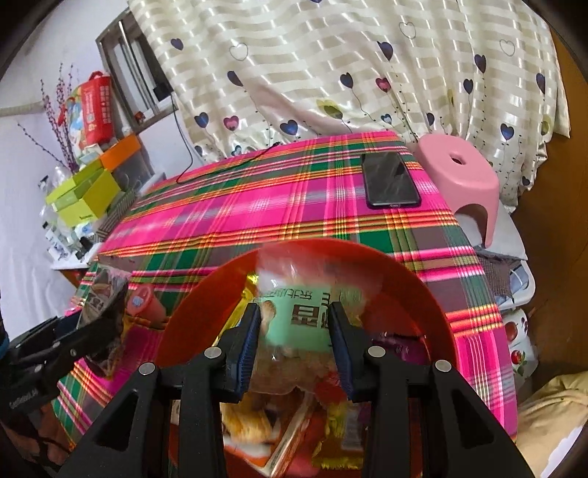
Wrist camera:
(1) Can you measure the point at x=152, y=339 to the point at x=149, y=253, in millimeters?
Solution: 192 mm
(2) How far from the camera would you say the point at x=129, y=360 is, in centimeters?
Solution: 20.7 cm
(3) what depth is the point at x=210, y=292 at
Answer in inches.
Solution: 7.7 in
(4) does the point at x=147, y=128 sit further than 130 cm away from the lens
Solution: Nope
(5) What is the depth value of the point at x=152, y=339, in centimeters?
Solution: 22.4 cm
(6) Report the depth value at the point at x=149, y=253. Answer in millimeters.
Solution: 356 mm
